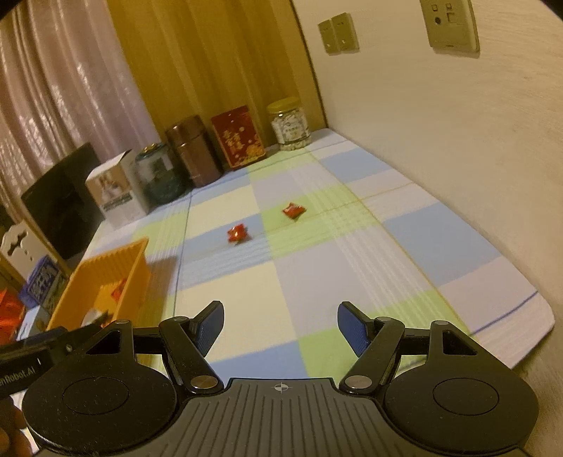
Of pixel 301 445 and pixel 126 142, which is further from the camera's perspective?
pixel 126 142

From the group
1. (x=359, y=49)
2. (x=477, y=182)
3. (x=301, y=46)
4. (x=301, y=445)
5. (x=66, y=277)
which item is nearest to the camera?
(x=301, y=445)

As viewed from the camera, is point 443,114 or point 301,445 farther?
point 443,114

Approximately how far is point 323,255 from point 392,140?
0.969 ft

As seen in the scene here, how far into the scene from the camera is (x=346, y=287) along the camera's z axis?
0.322 m

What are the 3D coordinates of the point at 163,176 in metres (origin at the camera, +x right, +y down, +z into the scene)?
(-0.327, -0.187, 0.671)

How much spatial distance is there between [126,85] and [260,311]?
1602 mm

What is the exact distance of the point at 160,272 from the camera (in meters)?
0.475

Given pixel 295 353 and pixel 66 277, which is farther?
pixel 66 277

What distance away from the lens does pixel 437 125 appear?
31.7 cm

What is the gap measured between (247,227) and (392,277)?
0.927 feet

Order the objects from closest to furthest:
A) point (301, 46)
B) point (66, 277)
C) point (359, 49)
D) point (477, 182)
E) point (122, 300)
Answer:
1. point (477, 182)
2. point (122, 300)
3. point (359, 49)
4. point (301, 46)
5. point (66, 277)

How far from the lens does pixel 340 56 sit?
49.2 centimetres

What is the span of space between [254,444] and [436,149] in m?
0.439

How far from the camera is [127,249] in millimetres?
455

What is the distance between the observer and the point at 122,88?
1.174 metres

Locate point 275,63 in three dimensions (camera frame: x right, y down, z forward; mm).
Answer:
(-15, -531, 644)

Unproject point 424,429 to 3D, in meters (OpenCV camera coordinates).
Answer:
(0.029, 0.038, 0.038)

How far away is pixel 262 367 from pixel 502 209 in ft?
1.174

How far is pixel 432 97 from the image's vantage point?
0.295 meters

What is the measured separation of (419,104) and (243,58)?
0.535 metres

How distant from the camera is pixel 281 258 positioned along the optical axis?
1.314 feet

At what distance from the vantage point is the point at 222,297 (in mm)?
373
